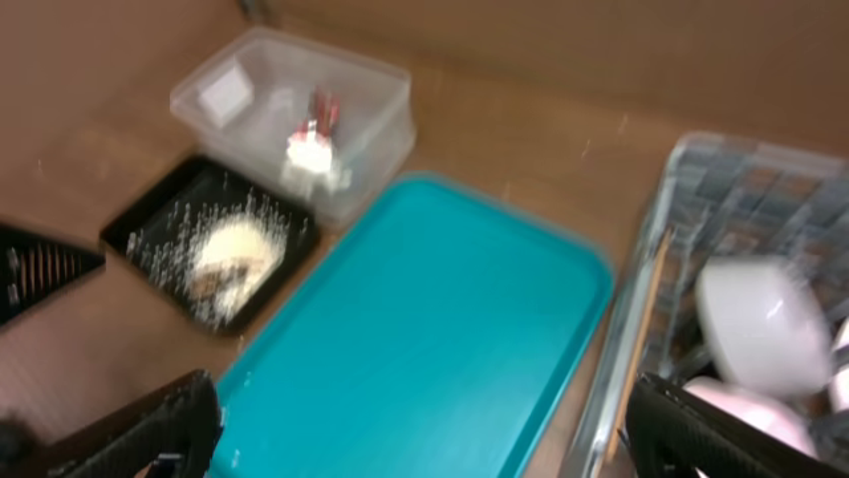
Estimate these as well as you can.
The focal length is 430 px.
If the robot picked up the white bowl at (762,320), it would carry it to the black tray at (202,186) by moving it to the left in the frame.
In distance from the camera, the black tray at (202,186) compared with the white bowl at (762,320) is farther.
In image terms, the vertical direction the white bowl at (762,320) must move to reach the black tray at (202,186) is up.
